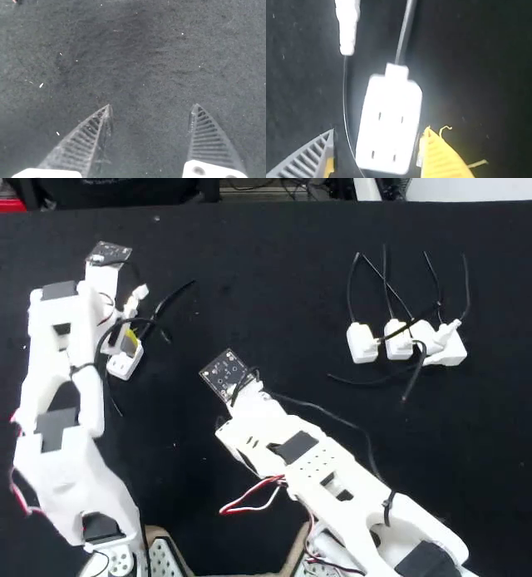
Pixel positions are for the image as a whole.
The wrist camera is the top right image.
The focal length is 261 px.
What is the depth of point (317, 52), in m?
0.141
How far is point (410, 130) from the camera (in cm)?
13.1
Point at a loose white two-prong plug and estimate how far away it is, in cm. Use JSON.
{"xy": [346, 7], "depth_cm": 12.1}
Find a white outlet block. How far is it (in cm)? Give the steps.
Pixel: (389, 125)
Opposite edges: (381, 171), (399, 65)
Size in the image = sqrt((399 - 381)^2 + (171 - 65)^2) = 108 px
True size ≈ 5.6 cm
Distance = focal length * true size / size in the image = 261 * 5.6 / 108 = 13.5 cm
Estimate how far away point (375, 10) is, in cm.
13.5
